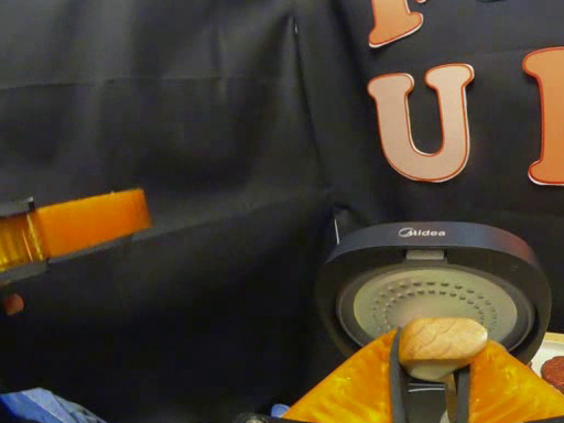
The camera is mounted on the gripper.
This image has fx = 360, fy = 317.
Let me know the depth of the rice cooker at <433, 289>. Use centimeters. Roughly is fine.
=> I'd estimate 29 cm.
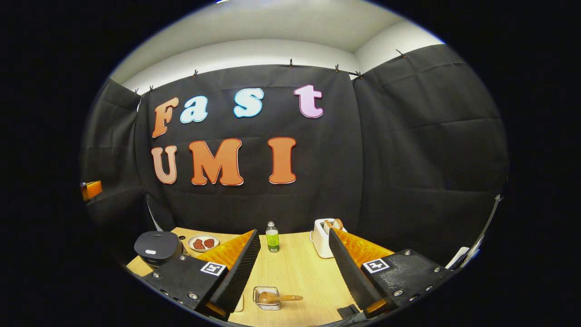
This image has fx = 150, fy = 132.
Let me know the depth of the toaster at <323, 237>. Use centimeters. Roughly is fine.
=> I'd estimate 53 cm.
